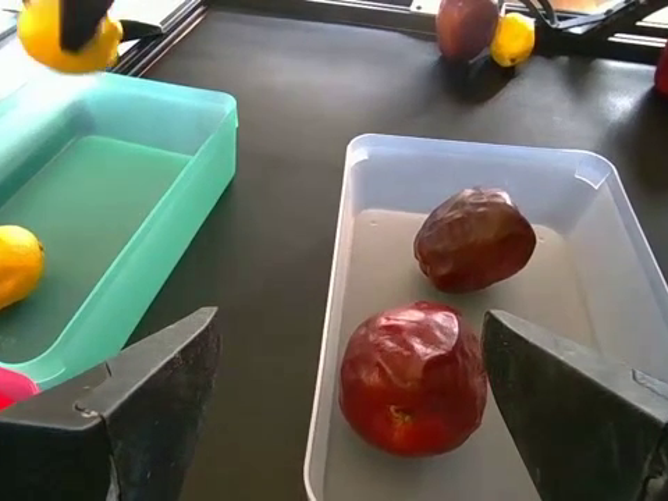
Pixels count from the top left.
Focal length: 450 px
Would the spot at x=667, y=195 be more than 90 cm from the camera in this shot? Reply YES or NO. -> NO
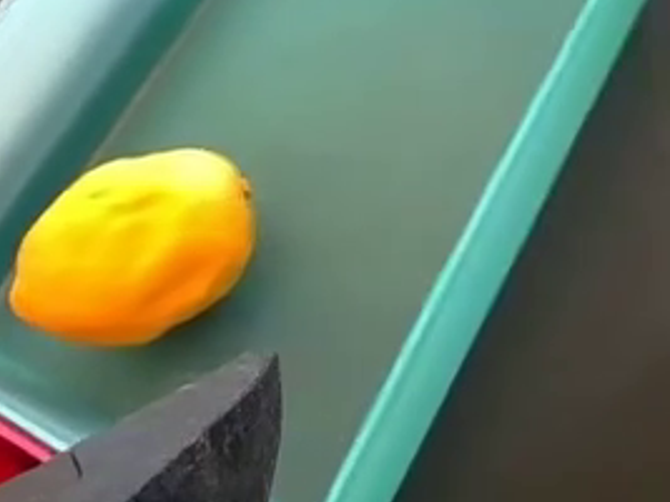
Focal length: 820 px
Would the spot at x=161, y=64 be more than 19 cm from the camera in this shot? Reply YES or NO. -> YES
